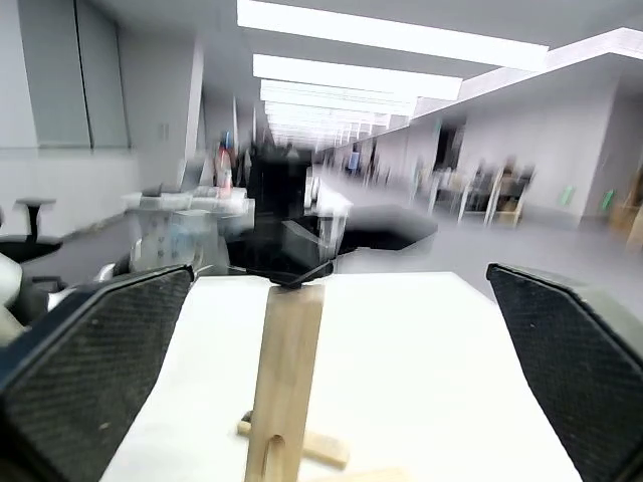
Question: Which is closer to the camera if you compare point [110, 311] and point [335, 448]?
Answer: point [110, 311]

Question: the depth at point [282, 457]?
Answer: 8.3 inches

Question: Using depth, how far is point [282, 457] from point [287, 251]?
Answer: 5.6 inches

